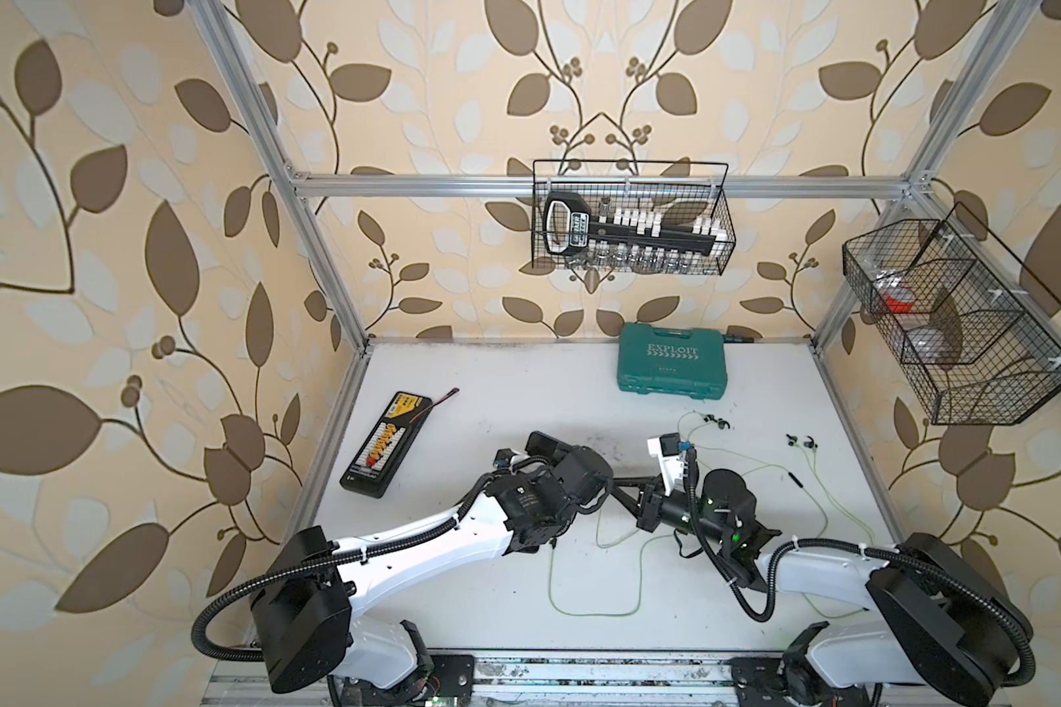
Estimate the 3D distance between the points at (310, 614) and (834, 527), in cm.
90.3
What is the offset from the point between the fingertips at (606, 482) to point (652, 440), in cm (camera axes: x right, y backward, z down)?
6.6, 5.7, -7.6
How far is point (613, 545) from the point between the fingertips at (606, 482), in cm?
16.5
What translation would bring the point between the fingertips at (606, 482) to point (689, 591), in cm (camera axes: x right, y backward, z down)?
14.9, -3.8, 19.8
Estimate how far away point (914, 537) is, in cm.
49.3
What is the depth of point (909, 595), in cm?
45.1
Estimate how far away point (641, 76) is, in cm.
80.9
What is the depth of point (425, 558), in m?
0.474
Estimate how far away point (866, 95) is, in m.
0.830
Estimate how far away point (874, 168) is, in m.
0.926
